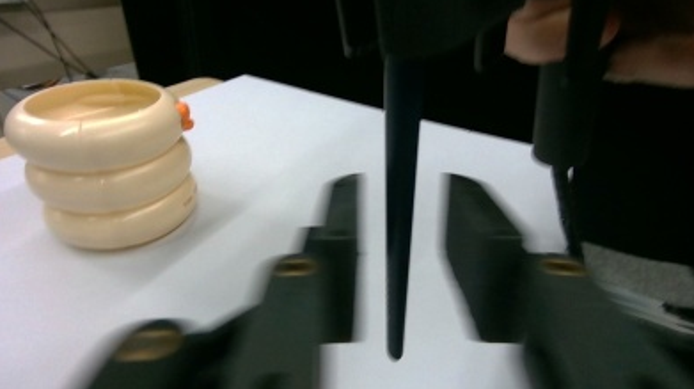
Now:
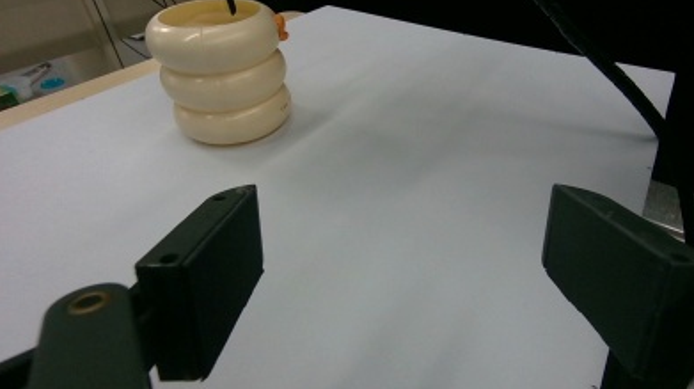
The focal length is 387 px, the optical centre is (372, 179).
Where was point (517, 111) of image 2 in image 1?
[438, 196]
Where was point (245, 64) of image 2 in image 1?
[139, 160]
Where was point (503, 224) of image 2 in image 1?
[433, 335]
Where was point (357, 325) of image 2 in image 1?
out of view
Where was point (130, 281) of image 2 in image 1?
out of view
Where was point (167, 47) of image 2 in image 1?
[35, 142]
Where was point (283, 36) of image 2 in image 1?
[187, 125]
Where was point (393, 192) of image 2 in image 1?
hidden
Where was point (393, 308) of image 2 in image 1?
out of view
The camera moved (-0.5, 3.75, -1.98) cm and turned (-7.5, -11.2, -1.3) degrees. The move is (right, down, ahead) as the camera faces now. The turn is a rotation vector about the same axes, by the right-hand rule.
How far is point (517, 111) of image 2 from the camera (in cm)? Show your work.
In image 1: (438, 196)
Lens distortion: small
Without the rotation = (438, 196) rotated by (7.5, 11.2, 1.3) degrees = (520, 147)
Shift in y = 147 - 111 = 36 px
Pixels from centre = 147 - 179 = -32 px
Depth = (focal length * move down - pixels from centre * move ahead) / shift = (387 * 3.75 - (-32) * (-1.98)) / 36 = (1451.25 - 63.36) / 36 = 1387.89 / 36 = 38.6 cm
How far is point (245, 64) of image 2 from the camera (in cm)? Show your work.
In image 1: (139, 160)
Lens distortion: small
Without the rotation = (139, 160) rotated by (7.5, 11.2, 1.3) degrees = (231, 108)
Shift in y = 108 - 64 = 44 px
Pixels from centre = 108 - 179 = -71 px
Depth = (focal length * move down - pixels from centre * move ahead) / shift = (387 * 3.75 - (-71) * (-1.98)) / 44 = (1451.25 - 140.58) / 44 = 1310.67 / 44 = 29.8 cm
